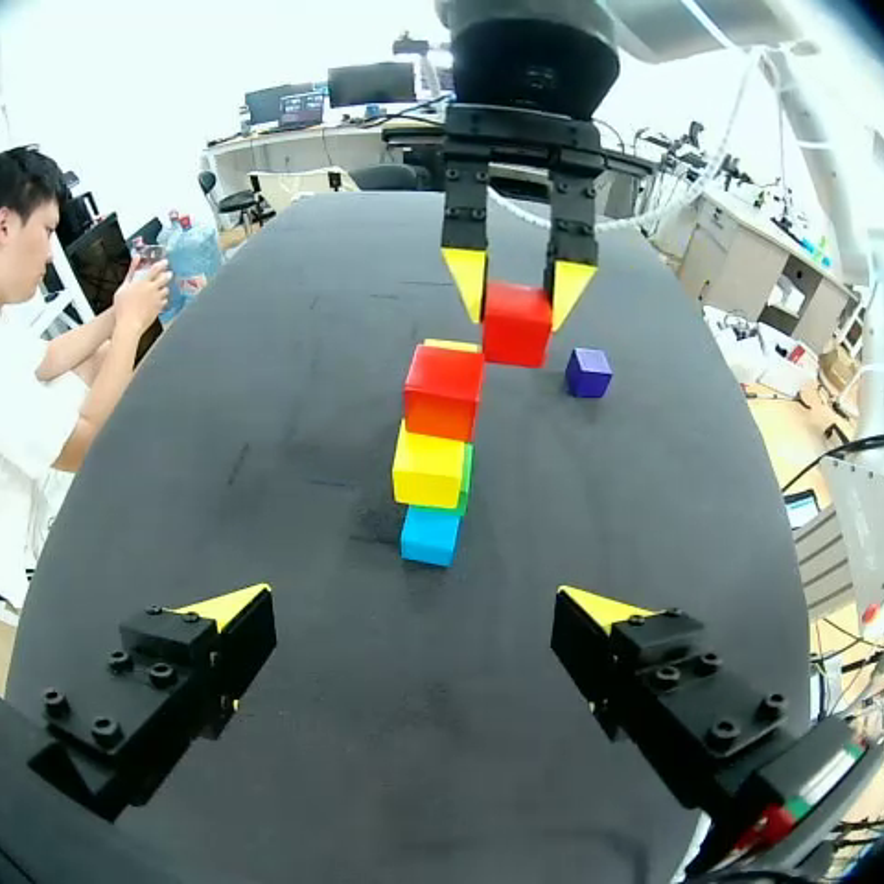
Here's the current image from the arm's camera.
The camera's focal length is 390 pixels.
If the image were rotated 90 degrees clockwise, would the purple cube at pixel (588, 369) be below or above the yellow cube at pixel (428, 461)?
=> below
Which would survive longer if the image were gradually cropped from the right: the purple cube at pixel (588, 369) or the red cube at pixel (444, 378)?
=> the red cube
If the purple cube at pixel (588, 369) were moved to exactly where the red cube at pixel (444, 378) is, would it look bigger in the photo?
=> yes
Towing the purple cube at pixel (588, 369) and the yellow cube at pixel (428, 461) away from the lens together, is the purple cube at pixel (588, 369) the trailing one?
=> no
